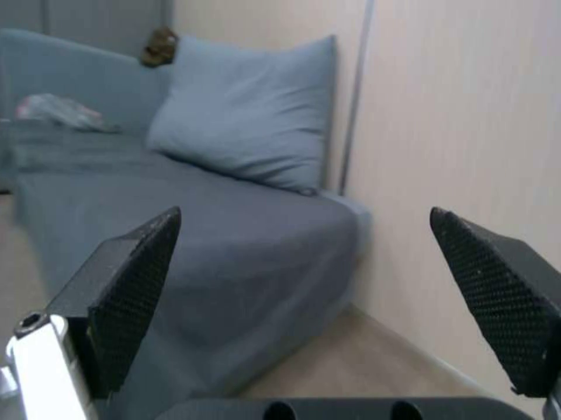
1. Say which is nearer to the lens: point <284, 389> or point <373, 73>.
Point <284, 389>
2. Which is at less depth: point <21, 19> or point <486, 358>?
Point <486, 358>
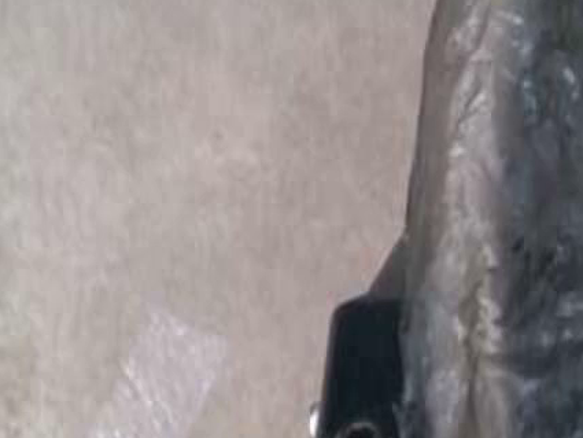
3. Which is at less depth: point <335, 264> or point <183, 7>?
Point <335, 264>
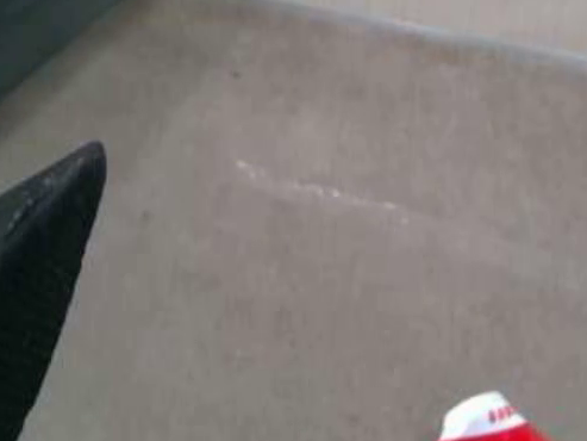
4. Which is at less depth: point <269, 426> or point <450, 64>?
Point <269, 426>
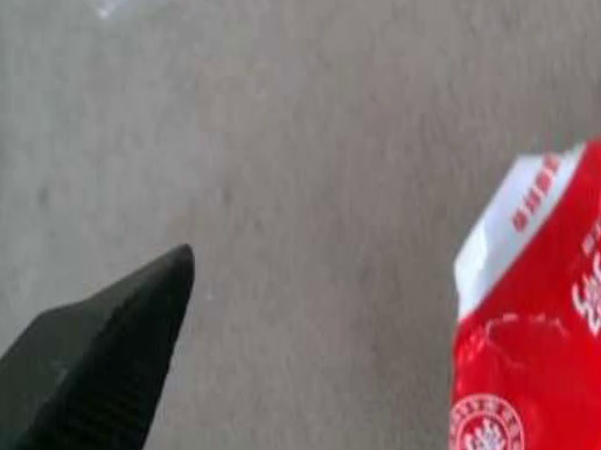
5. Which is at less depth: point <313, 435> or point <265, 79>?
Point <313, 435>
